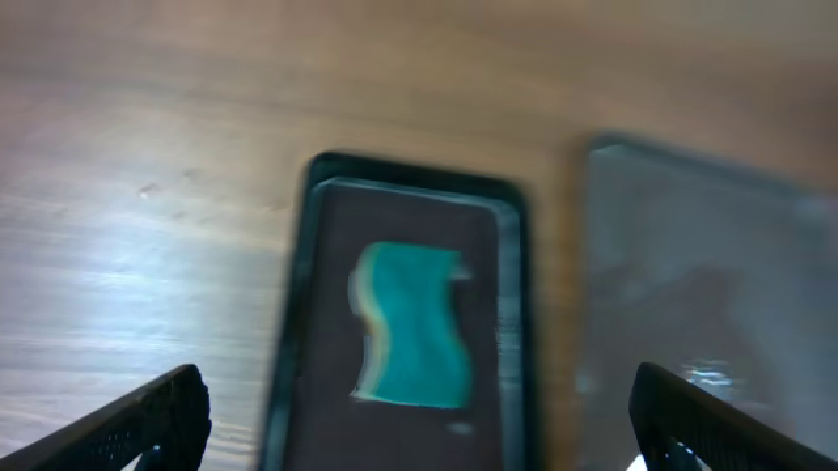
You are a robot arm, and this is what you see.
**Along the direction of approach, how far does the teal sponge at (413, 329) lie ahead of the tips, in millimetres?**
172 millimetres

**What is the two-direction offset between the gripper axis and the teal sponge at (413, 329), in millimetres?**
4 millimetres left / 120 millimetres down

